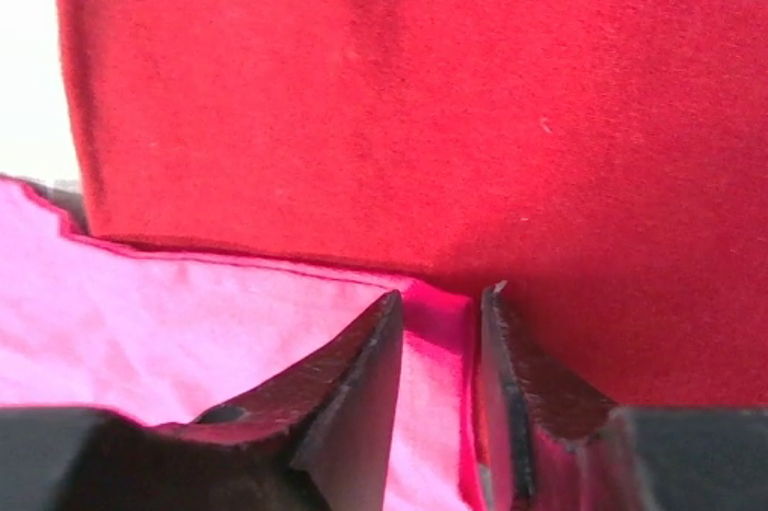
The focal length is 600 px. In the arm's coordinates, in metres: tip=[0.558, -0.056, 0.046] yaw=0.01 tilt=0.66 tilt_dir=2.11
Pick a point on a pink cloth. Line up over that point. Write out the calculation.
Pink cloth: pixel (153, 336)
Going straight down, the gripper lands at: (447, 299)
Gap right in the picture ≈ -0.110 m
Gap up in the picture ≈ -0.032 m
Picture right, in the arm's axes = (cos(yaw), sin(yaw)) = (cos(0.01), sin(0.01)) = (1.000, 0.010)
Picture up, in the arm's axes = (-sin(yaw), cos(yaw)) = (-0.010, 1.000)
Move = gap right × picture right + gap up × picture up = -0.110 × (1.000, 0.010) + (-0.032) × (-0.010, 1.000) = (-0.110, -0.033) m
Goal = tip + move = (0.558, -0.056) + (-0.110, -0.033) = (0.448, -0.089) m
Length of the move = √((-0.110)² + (-0.033)²) = 0.115 m
Lined up before moving (within 0.02 m)? 0.115 ≥ 0.02, so no
